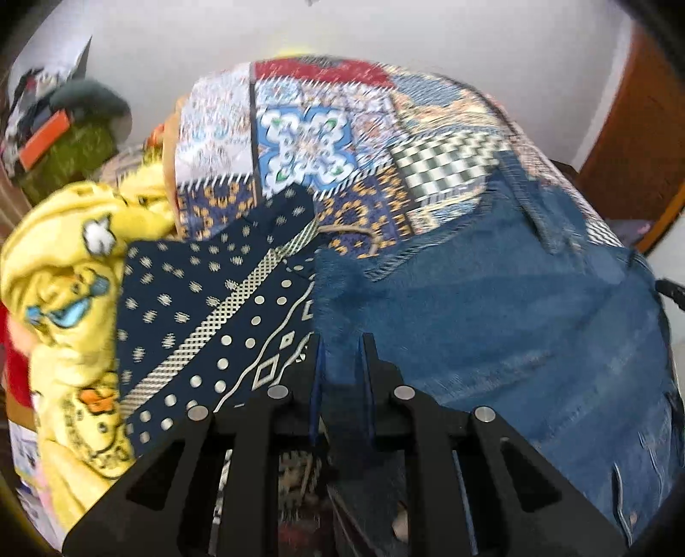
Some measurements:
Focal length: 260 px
<question>Looking at this photo, what's the depth of the navy patterned cloth at 205,308?</question>
<answer>roughly 18.7 centimetres</answer>
<question>Work out how far pixel 204,125 is from the camera's viewpoint.</question>
<answer>roughly 25.6 centimetres</answer>
<question>Estimate depth: the patchwork bedspread at 308,129.</question>
<answer>roughly 30.7 centimetres</answer>
<question>For my depth test, please say which of pixel 316,410 and the blue denim jacket at 505,317 is the farther object.</question>
<answer>the blue denim jacket at 505,317</answer>
<question>Range to pixel 449,232?</question>
<answer>roughly 21.7 centimetres</answer>
<question>What's the distance from my viewpoint to pixel 280,195?</question>
<answer>roughly 26.6 centimetres</answer>
